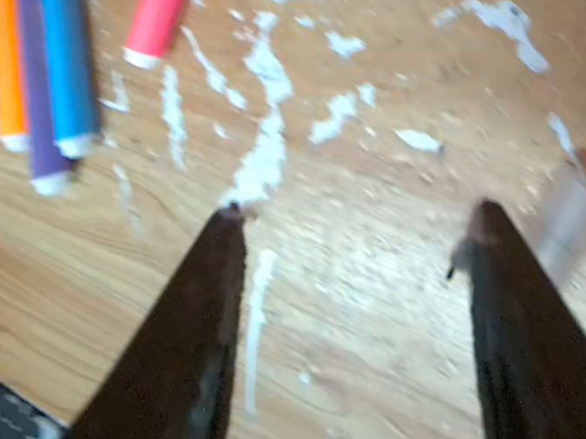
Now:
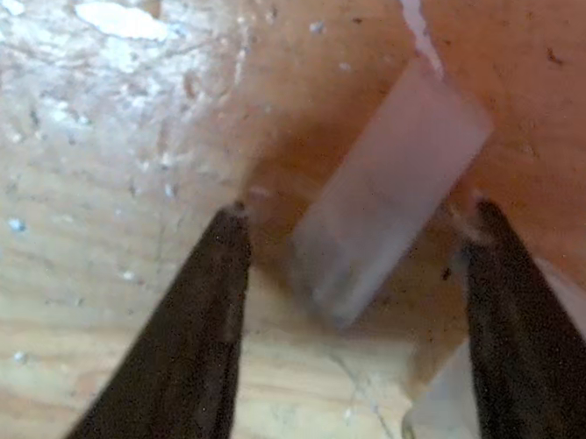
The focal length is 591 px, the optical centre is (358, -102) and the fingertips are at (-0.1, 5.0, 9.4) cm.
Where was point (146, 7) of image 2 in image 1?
[429, 133]
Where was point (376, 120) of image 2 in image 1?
[549, 202]
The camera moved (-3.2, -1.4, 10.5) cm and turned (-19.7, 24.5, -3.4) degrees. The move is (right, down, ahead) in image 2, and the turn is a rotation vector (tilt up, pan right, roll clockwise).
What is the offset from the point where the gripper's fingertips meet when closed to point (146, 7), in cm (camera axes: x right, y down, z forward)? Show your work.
In image 1: (429, 133)
Lens distortion: small, but non-square pixels can throw off triangulation
Depth ≈ 9.4 cm
Right of the camera = (x - centre x) * depth / focal length = (146 - 358) * 9.4 / 591 = -3.4 cm
Down from the camera = (y - centre y) * depth / focal length = (7 - (-102)) * 9.4 / 591 = 1.7 cm
From the fingertips = (right, down, depth) - fingertips = (-3.4, 1.7, 9.4) - (-0.1, 5.0, 9.4) = (-3.3, -3.3, 0.0) cm
Would closing now pinch that exact spot? no
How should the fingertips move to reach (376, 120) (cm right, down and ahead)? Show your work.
In image 1: (549, 202)
Lens distortion: small, but non-square pixels can throw off triangulation
Depth ≈ 9.7 cm
Right of the camera ≈ 0.3 cm
Down from the camera ≈ 3.4 cm
From the fingertips = (right, down, depth) - fingertips = (0.3, 3.4, 9.7) - (-0.1, 5.0, 9.4) = (0.4, -1.6, 0.3) cm
Would closing now pinch that exact spot? maybe
